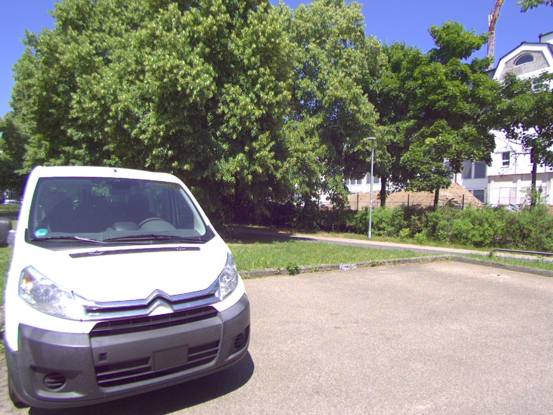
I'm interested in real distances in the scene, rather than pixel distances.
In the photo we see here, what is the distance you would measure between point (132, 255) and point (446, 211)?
1590cm

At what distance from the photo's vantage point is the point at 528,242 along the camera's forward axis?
13.6m

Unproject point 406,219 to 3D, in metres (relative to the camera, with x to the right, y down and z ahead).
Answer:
(6.22, 0.54, 17.55)

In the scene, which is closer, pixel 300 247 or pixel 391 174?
pixel 300 247

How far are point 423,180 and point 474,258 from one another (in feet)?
22.0

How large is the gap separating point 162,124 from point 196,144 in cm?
134

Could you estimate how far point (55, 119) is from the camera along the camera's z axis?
17.0m

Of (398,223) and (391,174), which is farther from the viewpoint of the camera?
(391,174)

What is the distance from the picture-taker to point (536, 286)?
7479mm

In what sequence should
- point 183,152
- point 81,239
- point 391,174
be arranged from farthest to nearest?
1. point 391,174
2. point 183,152
3. point 81,239

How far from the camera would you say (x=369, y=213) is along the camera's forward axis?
18.6 m

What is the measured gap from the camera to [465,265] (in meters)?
9.96

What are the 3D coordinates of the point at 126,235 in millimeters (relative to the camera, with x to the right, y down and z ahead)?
(-1861, 337, 4476)

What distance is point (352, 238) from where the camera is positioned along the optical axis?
56.5 ft

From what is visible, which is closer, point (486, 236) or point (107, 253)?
point (107, 253)

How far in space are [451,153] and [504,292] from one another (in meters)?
10.4

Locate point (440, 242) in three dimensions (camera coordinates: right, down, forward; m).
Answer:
(6.95, 1.41, 15.55)

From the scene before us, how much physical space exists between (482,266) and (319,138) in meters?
12.6

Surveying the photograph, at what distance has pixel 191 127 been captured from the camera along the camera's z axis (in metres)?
12.1

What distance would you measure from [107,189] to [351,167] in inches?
767

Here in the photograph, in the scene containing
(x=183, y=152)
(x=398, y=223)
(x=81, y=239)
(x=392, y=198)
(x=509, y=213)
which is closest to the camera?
(x=81, y=239)

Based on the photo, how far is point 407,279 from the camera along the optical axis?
317 inches

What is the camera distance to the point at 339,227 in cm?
2130
